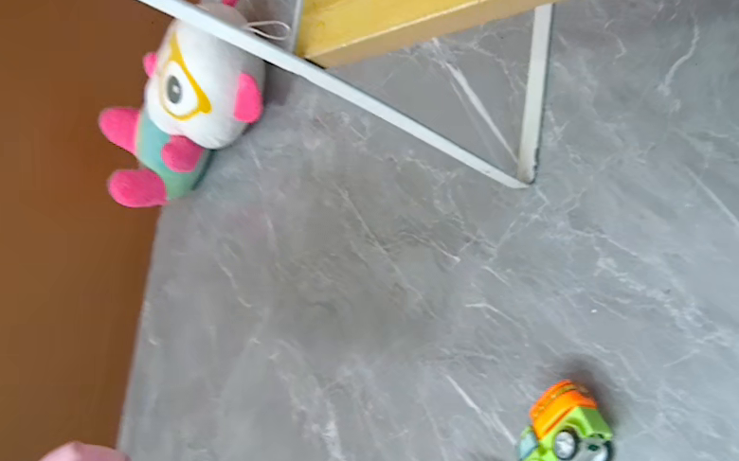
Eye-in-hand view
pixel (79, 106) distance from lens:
29 in
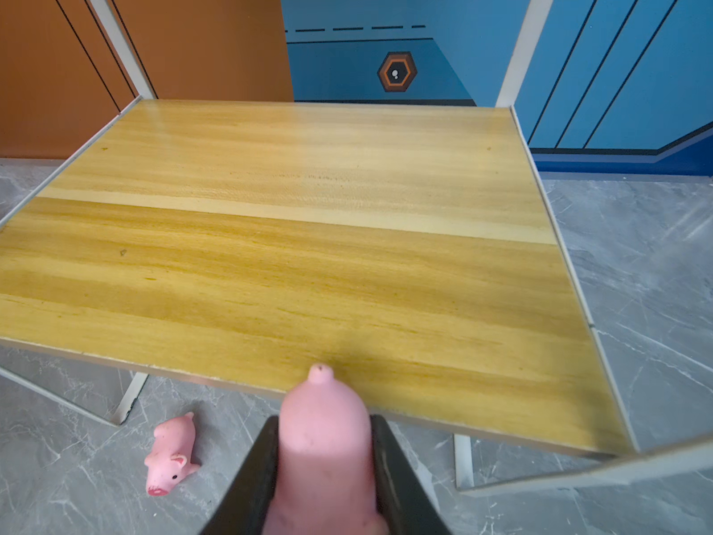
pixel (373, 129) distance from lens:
8 in
